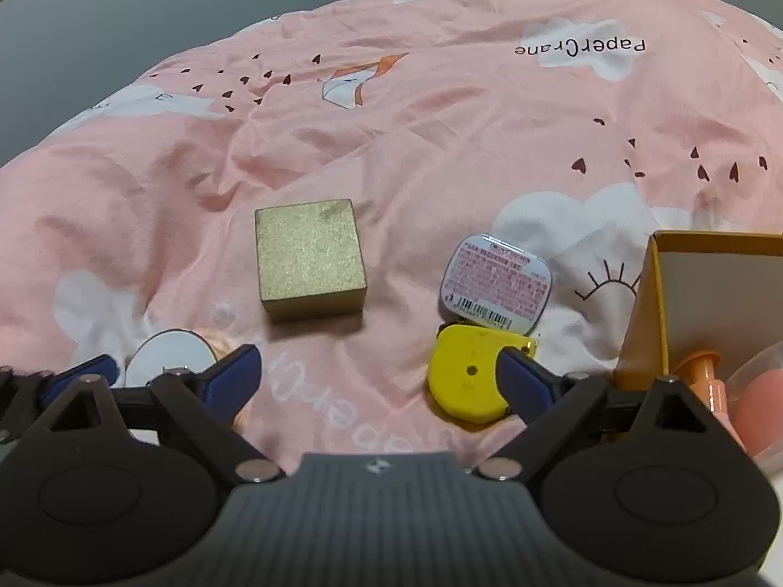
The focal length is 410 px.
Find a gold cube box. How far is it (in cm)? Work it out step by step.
Pixel: (311, 270)
Endpoints: (303, 204), (316, 316)
Apparent size = sqrt((316 - 303)^2 + (316 - 204)^2) = 113 px
Physical size ≈ 6.5 cm
Distance = focal length * physical size / apparent size = 410 * 6.5 / 113 = 23.6 cm
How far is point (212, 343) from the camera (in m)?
0.22
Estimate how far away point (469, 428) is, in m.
0.19
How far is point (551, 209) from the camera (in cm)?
22.7
